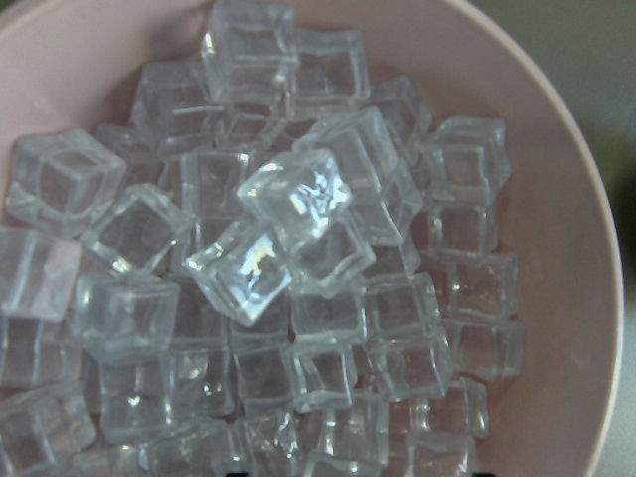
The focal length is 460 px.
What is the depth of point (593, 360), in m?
0.148
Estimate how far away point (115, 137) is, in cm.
13.8
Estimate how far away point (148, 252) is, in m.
0.137
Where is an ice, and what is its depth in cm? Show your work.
Pixel: (41, 263)
Opposite edges: (33, 318), (41, 234)
Apparent size = √((41 − 33)² + (318 − 234)²) = 84 px
Physical size ≈ 2.2 cm
Depth = focal length × physical size ÷ apparent size = 460 × 2.2 ÷ 84 = 12.0 cm
